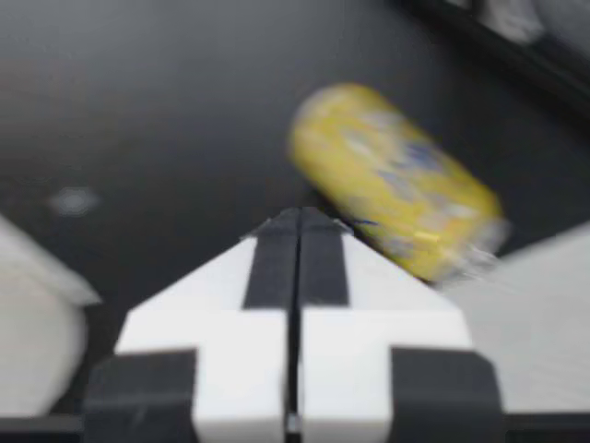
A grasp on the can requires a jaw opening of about 6.7 centimetres.
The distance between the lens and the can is 31.4 centimetres.
